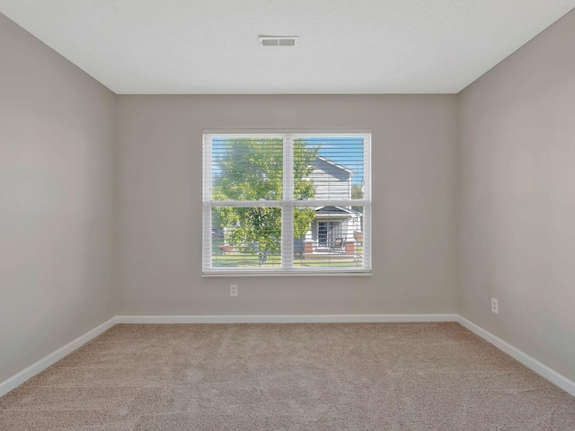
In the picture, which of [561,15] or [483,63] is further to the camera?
[483,63]

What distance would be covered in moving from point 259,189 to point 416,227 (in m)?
1.77

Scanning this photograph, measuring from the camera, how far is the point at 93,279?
3383mm

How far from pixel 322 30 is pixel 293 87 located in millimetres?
1121

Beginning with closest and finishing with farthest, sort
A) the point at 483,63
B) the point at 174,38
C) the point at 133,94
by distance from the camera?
the point at 174,38
the point at 483,63
the point at 133,94

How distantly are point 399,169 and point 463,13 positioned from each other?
174cm

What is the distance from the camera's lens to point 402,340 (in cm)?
324

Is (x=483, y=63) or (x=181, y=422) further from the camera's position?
(x=483, y=63)

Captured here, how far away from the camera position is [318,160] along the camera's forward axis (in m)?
3.86

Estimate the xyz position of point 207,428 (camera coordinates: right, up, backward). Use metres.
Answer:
(-0.44, -1.18, -1.93)

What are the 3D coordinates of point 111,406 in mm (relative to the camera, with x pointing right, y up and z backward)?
(-1087, -1181, -2160)

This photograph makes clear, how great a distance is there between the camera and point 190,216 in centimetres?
378

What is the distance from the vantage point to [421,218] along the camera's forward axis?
379 cm

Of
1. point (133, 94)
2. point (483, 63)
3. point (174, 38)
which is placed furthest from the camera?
point (133, 94)

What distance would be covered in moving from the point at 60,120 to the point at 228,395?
2.51m

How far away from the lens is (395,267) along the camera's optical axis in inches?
149

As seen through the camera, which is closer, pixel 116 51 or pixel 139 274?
pixel 116 51

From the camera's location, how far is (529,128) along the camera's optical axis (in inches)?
106

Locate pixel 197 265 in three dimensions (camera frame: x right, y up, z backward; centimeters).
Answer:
(-98, -54, -379)

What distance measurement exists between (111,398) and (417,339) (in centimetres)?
255

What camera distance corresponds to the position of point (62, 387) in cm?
239

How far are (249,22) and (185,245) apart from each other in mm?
2327

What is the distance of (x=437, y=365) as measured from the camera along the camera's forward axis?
272cm
